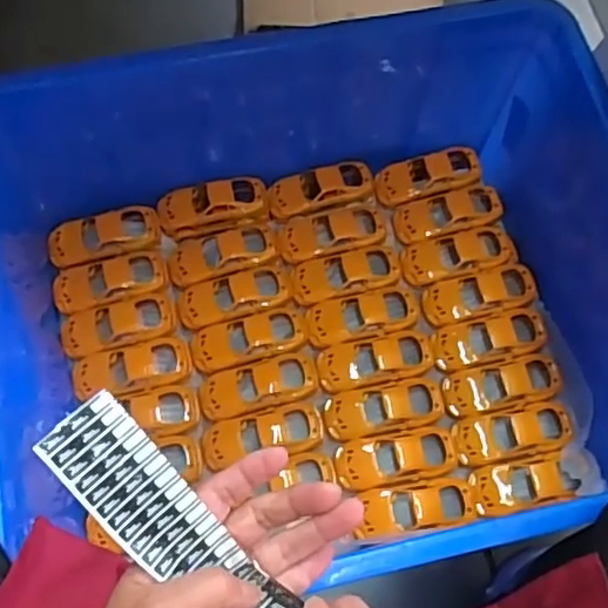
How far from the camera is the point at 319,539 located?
12.72 inches

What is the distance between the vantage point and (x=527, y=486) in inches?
28.20

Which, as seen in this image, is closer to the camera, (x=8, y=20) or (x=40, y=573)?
(x=40, y=573)

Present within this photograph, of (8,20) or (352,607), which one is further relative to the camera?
(8,20)

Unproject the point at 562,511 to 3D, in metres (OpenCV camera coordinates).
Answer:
(0.193, 0.155, 0.497)

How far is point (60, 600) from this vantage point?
1.315 feet

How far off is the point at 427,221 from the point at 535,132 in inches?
6.08

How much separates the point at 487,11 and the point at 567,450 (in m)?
0.47

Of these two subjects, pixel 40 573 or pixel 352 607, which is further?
pixel 40 573

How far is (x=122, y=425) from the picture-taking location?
304 millimetres

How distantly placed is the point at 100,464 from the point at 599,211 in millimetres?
622

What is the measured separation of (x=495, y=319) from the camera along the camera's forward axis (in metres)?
0.79

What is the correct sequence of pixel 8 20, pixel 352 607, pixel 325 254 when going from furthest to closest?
1. pixel 8 20
2. pixel 325 254
3. pixel 352 607

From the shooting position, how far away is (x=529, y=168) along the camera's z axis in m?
0.82

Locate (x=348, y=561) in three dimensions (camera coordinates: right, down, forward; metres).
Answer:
(0.032, 0.189, 0.484)

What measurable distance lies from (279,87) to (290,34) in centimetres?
6.0

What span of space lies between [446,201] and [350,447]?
32.7cm

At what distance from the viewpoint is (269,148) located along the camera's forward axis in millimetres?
882

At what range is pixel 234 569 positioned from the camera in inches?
12.37

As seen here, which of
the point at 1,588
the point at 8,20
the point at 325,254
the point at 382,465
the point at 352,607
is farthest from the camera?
the point at 8,20

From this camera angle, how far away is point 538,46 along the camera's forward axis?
714 mm

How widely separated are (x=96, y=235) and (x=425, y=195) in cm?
39.8

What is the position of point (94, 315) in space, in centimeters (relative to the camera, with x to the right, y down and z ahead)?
(-23.7, 1.4, 77.1)
